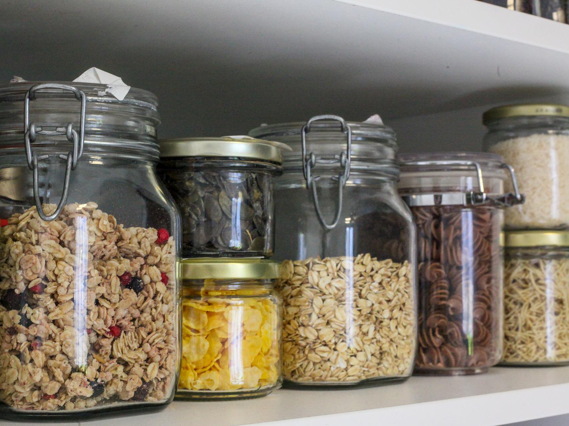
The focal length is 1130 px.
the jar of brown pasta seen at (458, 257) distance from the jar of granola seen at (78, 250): 33.8 cm
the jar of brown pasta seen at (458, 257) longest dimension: 17.2 cm
